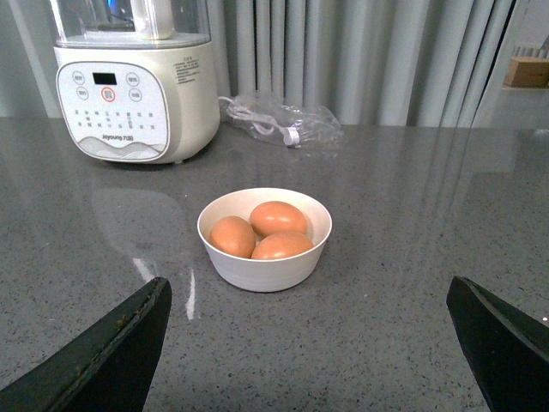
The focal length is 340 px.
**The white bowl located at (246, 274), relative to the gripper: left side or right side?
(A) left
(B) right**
(A) left

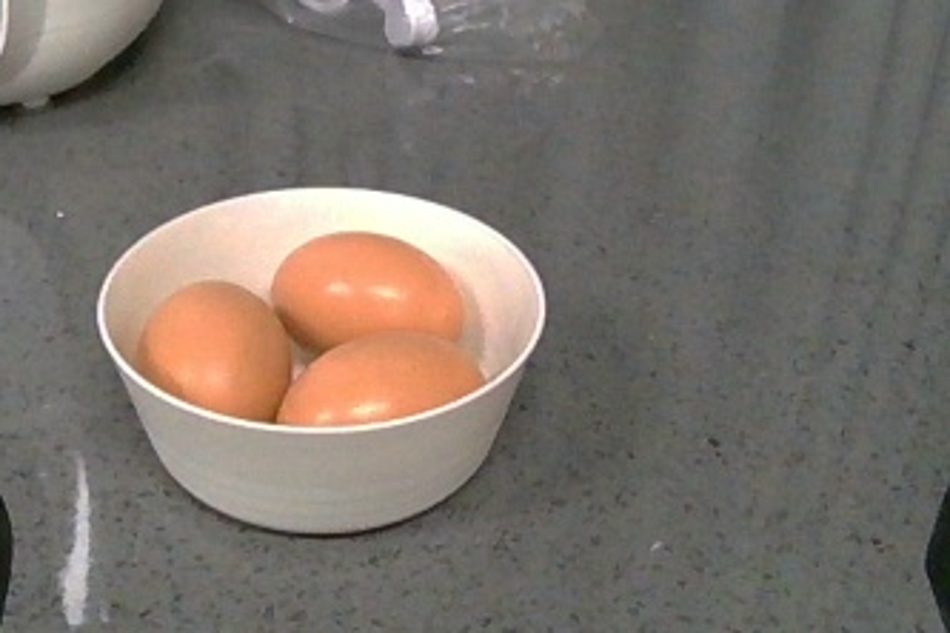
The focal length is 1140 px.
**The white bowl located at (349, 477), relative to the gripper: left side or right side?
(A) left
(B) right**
(A) left

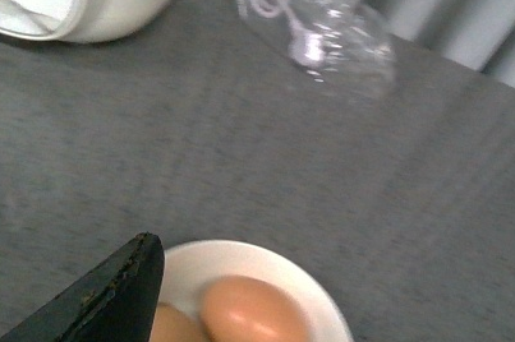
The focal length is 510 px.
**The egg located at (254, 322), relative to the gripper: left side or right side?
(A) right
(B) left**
(B) left

